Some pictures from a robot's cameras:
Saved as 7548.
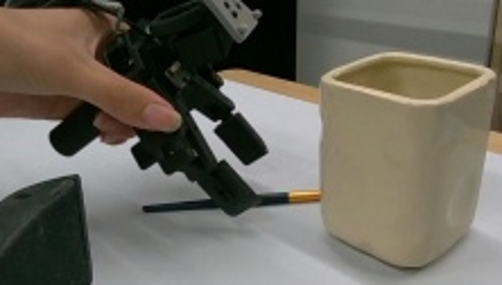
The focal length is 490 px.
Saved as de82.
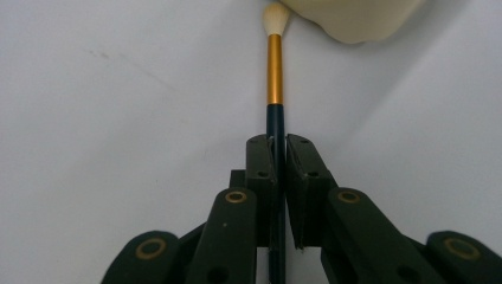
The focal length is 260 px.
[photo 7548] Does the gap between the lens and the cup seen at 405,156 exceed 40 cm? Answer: No
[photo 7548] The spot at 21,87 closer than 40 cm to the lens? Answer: Yes
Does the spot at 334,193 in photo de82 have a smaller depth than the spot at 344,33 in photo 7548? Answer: Yes
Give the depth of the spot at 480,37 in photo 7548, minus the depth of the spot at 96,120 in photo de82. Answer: 129.2 cm
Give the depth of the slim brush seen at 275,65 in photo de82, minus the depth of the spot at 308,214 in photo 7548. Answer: -23.2 cm
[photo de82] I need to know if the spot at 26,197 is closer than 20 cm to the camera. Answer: Yes
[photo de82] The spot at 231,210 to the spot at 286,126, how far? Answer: 5.7 cm
